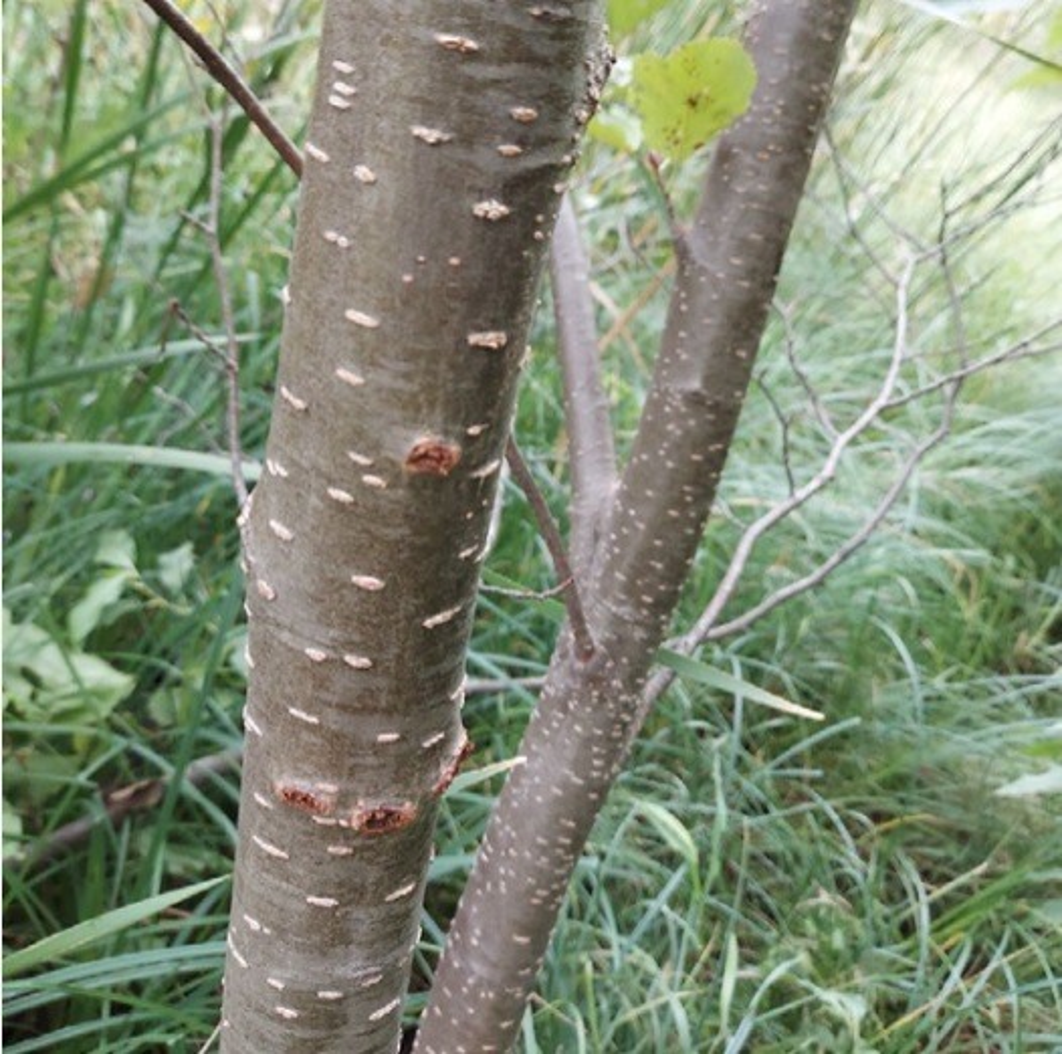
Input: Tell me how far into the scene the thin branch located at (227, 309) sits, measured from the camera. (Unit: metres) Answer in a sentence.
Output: The thin branch located at (227, 309) sits 0.782 m from the camera.
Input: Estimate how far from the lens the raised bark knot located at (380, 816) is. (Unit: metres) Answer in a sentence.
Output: Looking through the camera, the raised bark knot located at (380, 816) is about 0.544 m away.
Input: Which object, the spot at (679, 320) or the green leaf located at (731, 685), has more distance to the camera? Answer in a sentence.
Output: When the spot at (679, 320) and the green leaf located at (731, 685) are compared by camera distance, the farther is the spot at (679, 320).
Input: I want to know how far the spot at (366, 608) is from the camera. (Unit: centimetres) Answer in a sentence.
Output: Measured from the camera, the spot at (366, 608) is 51.2 cm away.
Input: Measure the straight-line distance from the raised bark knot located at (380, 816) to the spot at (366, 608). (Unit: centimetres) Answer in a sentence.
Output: The raised bark knot located at (380, 816) and the spot at (366, 608) are 7.0 cm apart.
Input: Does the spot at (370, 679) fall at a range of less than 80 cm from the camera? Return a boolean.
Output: true
